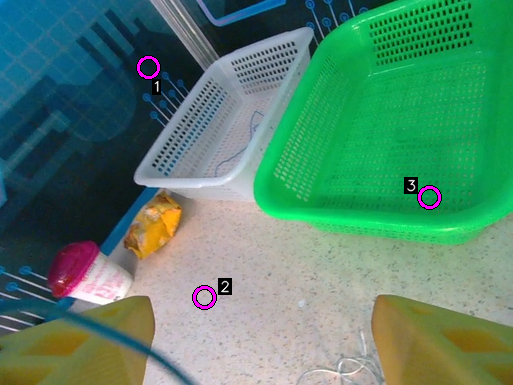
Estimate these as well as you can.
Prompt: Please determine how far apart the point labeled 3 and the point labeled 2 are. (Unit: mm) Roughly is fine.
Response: 321 mm

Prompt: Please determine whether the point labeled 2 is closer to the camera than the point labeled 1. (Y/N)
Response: Y

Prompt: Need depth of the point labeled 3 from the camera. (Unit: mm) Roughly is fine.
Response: 353 mm

